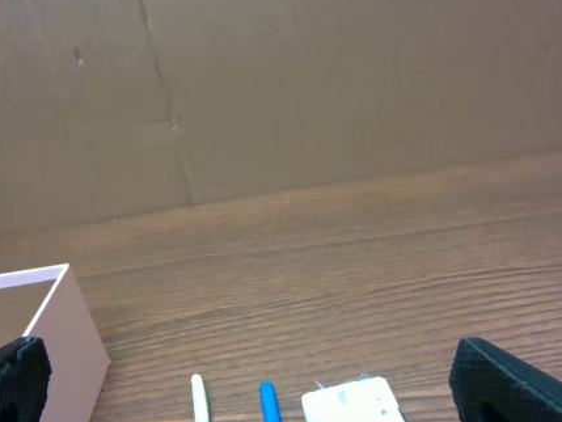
I want to know how far pixel (277, 311) is from the camera. I need it in cm.
=> Maybe 39.8 cm.
What's the depth of pixel (356, 218) in this frame (cm)?
=> Roughly 53.8 cm.
At what distance from the camera does pixel (60, 33) appear (cm)?
=> I'd estimate 51.8 cm.
Pixel (330, 346) is how far from the camera (cm)?
=> Pixel (330, 346) sits about 35.0 cm away.
How far is pixel (157, 55) from where the picture was taken (cm)?
=> Roughly 54.2 cm from the viewpoint.
Could you estimate how far pixel (155, 81) is from the camera (cm)?
=> I'd estimate 55.6 cm.
